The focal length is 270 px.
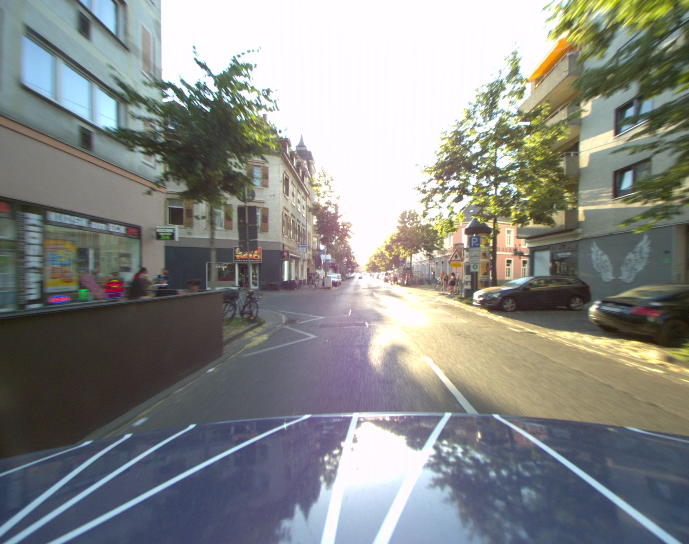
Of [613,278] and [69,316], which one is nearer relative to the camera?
[69,316]

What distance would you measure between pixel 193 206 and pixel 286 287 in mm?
20111

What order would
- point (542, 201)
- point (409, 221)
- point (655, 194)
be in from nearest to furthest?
1. point (655, 194)
2. point (542, 201)
3. point (409, 221)

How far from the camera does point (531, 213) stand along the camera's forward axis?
11099 millimetres

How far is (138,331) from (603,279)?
1823 cm

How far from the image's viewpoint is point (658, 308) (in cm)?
584

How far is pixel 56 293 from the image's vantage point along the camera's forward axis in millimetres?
6673

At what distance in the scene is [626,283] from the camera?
1182cm

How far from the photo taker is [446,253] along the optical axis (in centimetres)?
3810

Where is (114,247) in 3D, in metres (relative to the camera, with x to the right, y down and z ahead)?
(-7.18, -0.77, 8.89)

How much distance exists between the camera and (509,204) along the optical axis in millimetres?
12420

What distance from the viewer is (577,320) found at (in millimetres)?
9471

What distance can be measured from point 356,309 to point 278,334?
5.41m

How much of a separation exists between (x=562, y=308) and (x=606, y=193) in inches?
283

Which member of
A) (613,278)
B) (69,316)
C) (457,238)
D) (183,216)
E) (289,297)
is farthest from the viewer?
(457,238)

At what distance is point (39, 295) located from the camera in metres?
6.27

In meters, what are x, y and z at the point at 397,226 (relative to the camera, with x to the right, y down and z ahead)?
(7.59, -6.44, 38.18)

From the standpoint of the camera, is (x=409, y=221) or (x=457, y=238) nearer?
(x=457, y=238)

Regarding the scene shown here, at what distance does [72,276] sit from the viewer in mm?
7063

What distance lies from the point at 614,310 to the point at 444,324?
4.23 metres

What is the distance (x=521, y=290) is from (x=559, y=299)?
1.56 metres

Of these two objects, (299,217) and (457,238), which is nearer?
(299,217)

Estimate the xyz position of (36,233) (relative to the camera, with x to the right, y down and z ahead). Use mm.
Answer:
(-6632, -823, 6207)
